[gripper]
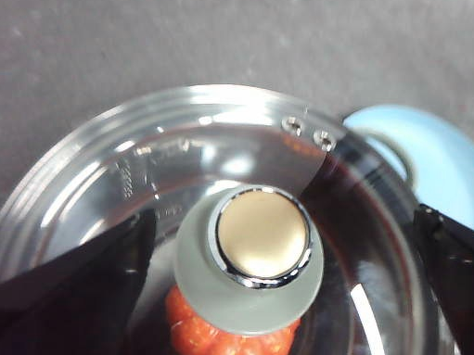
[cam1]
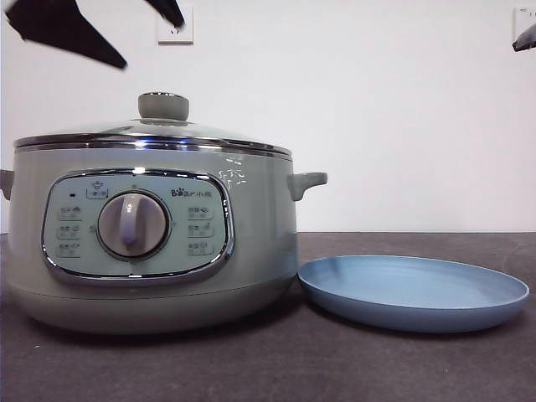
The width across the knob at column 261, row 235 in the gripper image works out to 0.070 m.
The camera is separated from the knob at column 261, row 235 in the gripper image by 0.180 m.
